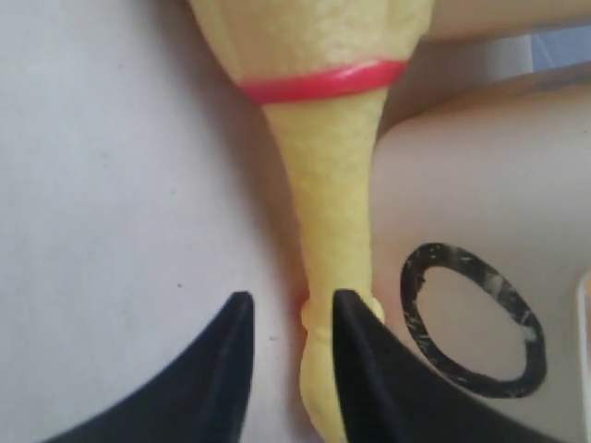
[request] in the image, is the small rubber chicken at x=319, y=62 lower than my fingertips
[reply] No.
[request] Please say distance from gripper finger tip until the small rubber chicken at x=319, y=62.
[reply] Approximately 6.9 cm.
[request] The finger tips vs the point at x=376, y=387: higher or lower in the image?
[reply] Higher.
